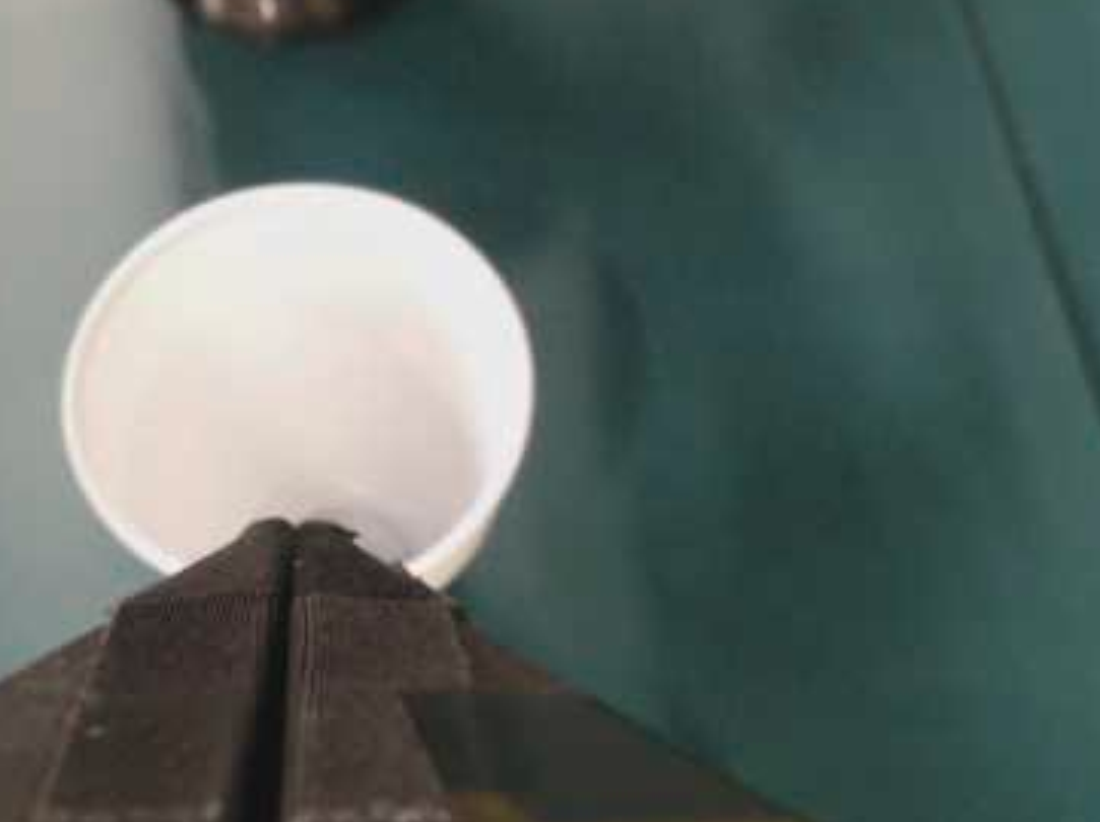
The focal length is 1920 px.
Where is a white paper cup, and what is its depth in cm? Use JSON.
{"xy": [294, 375], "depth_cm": 36.9}
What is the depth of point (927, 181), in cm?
40.4
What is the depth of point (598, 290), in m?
0.400
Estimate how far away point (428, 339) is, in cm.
35.2
